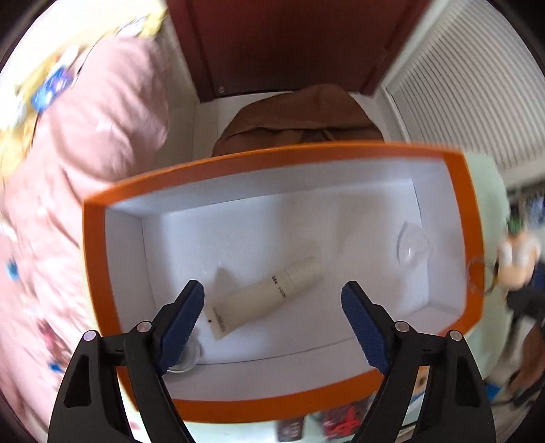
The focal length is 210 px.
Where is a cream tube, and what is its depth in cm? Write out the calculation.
Location: (269, 293)
Edges: (258, 281), (272, 311)
Apparent span = √((272 - 258)² + (311 - 281)²) = 33 px
Real span ≈ 2.3 cm
Depth = focal length × real span / apparent span = 210 × 2.3 / 33 = 14.6 cm
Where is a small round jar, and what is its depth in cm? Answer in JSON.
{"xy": [186, 358], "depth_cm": 12.3}
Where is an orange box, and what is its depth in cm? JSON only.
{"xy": [102, 259], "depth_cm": 9.0}
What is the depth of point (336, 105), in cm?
51.3
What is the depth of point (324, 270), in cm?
14.8
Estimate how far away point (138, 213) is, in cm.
12.8
